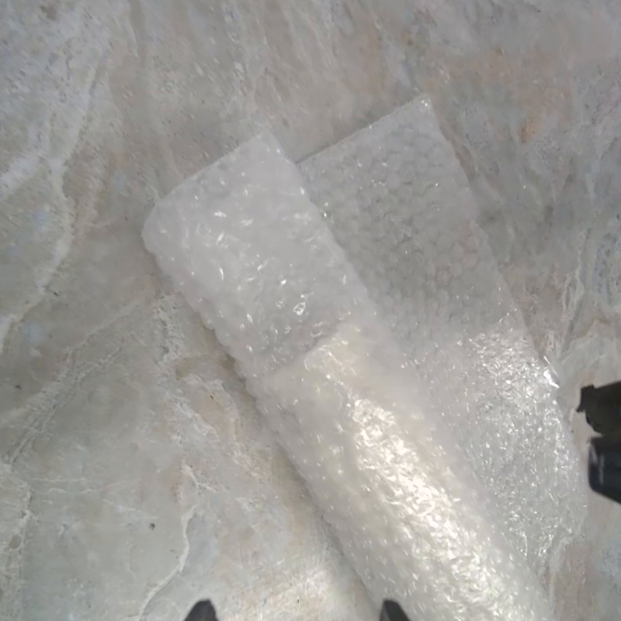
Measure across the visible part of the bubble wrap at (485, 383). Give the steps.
Real size ≈ 30.0 cm
Edge pixels: (360, 130), (565, 542)
Size in pixels = √((565 - 360)² + (542 - 130)²) = 460 px
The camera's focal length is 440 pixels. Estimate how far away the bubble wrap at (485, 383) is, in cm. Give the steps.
Depth = focal length · real size / size in pixels = 440 · 30.0 / 460 = 28.7 cm
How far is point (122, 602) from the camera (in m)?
0.19
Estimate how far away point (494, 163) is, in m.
0.32
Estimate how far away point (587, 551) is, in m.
0.33
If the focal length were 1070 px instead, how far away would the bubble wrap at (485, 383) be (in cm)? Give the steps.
Depth = focal length · real size / size in pixels = 1070 · 30.0 / 460 = 69.8 cm
